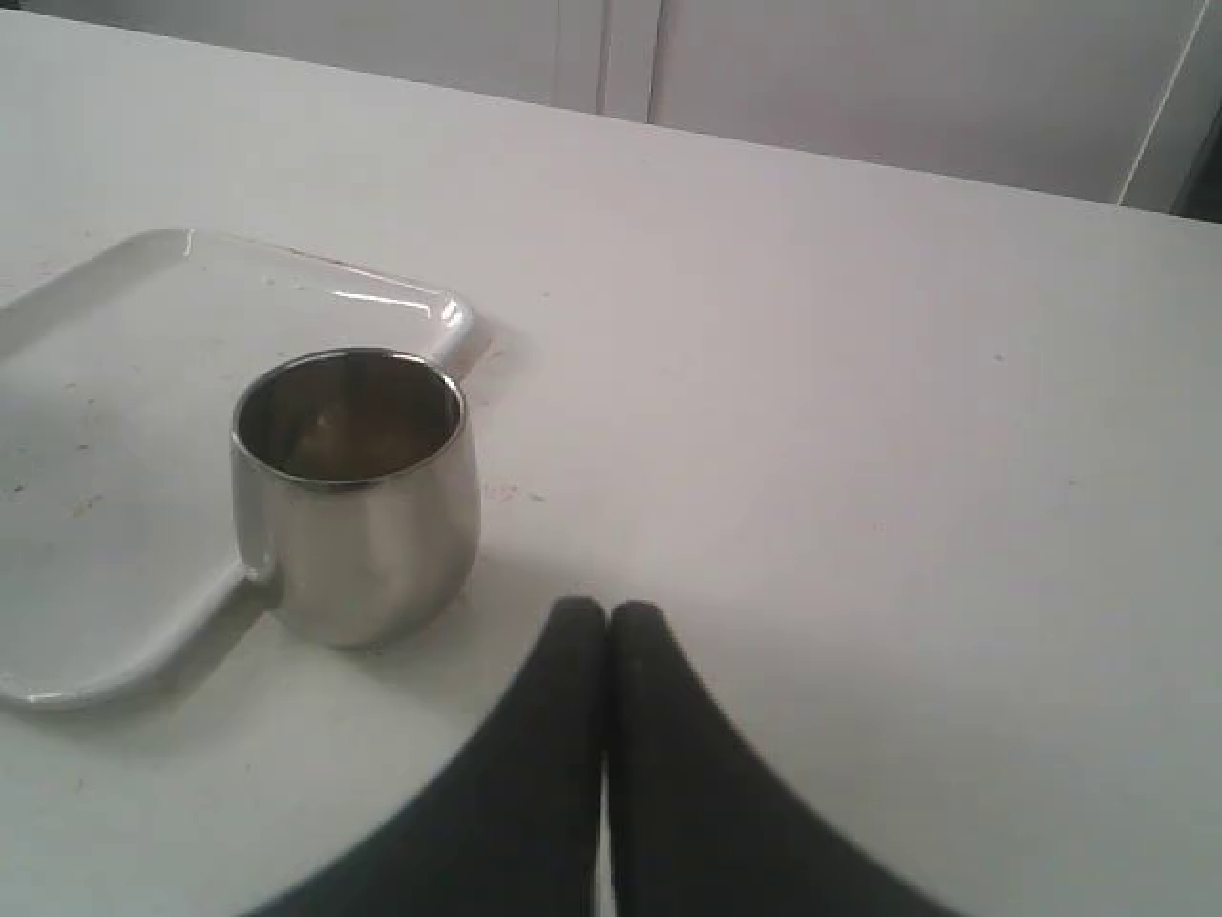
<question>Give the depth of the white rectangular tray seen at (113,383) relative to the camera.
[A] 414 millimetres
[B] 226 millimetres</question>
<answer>[A]</answer>
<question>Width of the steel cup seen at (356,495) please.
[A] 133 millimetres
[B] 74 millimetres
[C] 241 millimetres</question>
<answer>[B]</answer>
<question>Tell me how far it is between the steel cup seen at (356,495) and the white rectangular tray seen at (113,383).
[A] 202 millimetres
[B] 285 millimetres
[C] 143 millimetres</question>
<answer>[A]</answer>
